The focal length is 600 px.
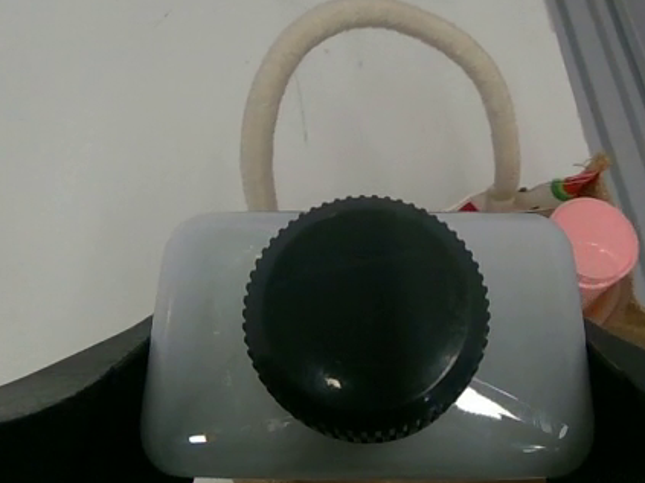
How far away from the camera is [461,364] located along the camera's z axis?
84 millimetres

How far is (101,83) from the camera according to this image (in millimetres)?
451

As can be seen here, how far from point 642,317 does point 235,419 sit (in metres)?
0.194

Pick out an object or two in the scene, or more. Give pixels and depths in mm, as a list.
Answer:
- black cap (365, 311): 86 mm
- orange bottle (592, 241): 178 mm

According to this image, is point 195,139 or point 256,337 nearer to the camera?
point 256,337

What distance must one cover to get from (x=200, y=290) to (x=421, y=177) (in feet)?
1.099

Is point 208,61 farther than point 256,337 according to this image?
Yes

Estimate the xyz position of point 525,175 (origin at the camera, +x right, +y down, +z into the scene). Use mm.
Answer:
(148, -48, 422)

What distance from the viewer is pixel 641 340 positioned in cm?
23.4

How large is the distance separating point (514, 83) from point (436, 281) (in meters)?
0.412

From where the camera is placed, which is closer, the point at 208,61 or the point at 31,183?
the point at 31,183

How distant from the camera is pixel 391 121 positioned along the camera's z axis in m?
0.440

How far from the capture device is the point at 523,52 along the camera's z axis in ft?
1.529

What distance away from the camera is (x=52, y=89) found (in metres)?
0.448

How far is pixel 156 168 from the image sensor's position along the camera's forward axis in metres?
0.424

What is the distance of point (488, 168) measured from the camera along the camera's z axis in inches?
16.73

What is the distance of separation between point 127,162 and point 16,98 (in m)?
0.100

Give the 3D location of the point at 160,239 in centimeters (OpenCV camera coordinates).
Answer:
(-10.5, -0.1, 40.3)
